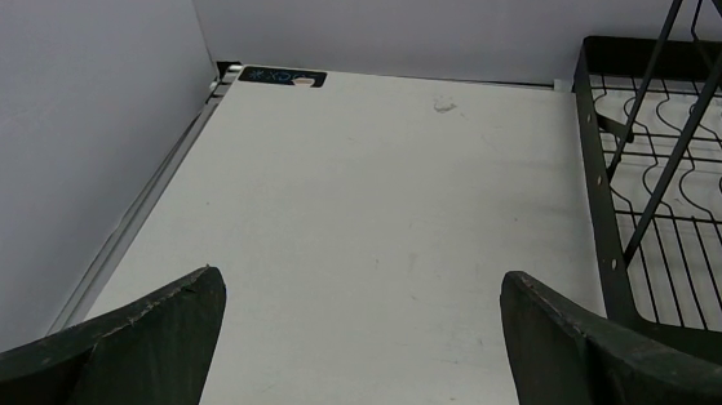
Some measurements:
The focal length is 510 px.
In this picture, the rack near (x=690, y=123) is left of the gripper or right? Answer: Right
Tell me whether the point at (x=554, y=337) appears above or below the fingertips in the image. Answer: Below
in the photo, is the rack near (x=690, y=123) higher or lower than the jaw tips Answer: Higher
